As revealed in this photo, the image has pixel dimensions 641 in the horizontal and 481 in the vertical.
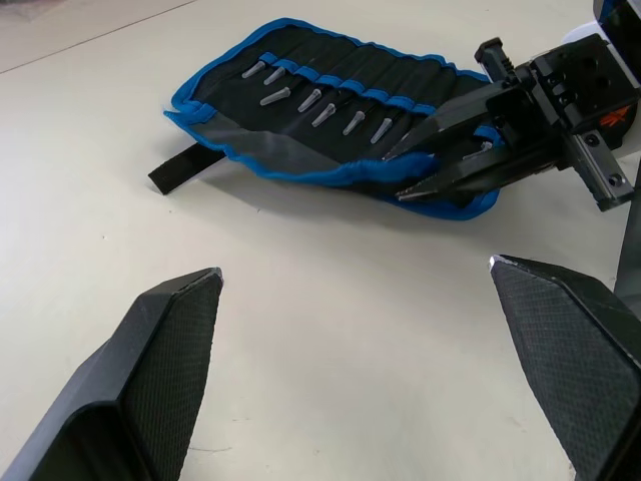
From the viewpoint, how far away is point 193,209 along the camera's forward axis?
0.730 feet

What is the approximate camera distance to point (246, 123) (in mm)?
258

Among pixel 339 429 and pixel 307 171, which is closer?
pixel 339 429

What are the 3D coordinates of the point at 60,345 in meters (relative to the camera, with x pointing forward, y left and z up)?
(0.169, 0.112, -0.046)

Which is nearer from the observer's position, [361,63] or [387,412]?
[387,412]

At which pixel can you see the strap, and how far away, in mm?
(185, 165), 239 mm

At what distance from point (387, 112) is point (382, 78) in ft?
0.135

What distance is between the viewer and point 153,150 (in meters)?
0.251

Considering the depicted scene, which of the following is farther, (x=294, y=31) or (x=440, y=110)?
(x=294, y=31)

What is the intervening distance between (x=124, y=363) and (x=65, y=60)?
35.3cm

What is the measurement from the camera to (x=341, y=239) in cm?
21.4

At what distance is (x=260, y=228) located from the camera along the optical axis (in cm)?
21.5

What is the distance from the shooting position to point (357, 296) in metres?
0.191

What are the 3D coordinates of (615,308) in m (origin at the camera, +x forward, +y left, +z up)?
(0.067, -0.051, -0.012)

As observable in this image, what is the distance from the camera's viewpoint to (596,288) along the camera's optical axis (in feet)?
0.238

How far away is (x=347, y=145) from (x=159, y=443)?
0.208m

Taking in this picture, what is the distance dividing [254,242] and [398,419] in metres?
0.109

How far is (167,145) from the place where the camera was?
0.835 ft
